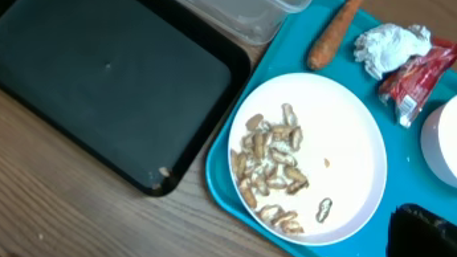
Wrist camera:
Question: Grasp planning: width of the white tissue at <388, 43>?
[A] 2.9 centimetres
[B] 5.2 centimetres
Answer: B

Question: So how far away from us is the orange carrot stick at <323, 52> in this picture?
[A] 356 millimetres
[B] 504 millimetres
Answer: B

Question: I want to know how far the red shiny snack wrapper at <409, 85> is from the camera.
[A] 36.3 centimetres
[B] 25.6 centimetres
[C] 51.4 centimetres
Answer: C

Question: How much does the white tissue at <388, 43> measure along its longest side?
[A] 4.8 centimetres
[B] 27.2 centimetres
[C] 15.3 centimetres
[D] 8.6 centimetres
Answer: D

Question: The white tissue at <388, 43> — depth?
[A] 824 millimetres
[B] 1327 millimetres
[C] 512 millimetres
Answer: C

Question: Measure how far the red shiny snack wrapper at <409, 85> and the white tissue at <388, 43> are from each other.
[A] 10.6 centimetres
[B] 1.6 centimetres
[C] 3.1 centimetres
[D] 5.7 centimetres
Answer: D

